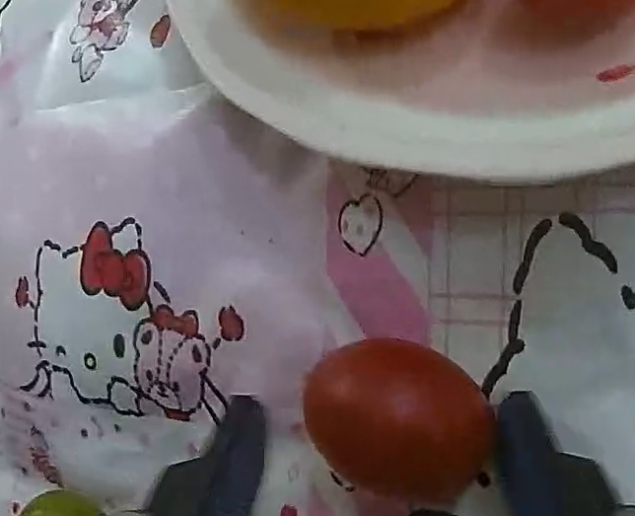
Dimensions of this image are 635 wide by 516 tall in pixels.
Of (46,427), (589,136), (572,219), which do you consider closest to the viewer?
(589,136)

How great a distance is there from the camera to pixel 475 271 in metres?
0.12

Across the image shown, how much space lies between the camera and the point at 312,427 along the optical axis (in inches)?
4.61

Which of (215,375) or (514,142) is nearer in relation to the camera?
(514,142)

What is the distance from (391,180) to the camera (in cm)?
13.6

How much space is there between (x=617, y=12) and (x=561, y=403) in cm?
7.9

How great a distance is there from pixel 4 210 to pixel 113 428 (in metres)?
0.08

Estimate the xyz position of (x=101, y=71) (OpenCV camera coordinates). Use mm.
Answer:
(-69, -58, 177)

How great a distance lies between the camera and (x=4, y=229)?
0.586 feet

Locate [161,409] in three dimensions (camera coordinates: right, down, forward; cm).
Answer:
(-4.3, 4.0, 15.7)

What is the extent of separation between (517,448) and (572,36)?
8.3 centimetres

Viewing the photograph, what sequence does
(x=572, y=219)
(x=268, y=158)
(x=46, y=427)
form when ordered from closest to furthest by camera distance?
(x=572, y=219) < (x=268, y=158) < (x=46, y=427)

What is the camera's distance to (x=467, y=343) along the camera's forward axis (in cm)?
12.4

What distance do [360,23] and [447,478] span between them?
9.3 cm

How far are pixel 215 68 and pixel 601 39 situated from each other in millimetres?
84

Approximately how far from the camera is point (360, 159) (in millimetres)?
109

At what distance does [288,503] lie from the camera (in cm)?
13.8

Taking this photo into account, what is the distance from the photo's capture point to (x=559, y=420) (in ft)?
0.36

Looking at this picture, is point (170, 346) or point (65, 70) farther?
point (65, 70)

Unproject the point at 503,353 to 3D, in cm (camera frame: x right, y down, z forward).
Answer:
(3.8, 2.0, 11.9)

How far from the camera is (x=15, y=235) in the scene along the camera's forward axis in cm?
17.6

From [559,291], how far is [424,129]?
0.04 meters

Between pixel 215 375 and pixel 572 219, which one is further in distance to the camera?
pixel 215 375
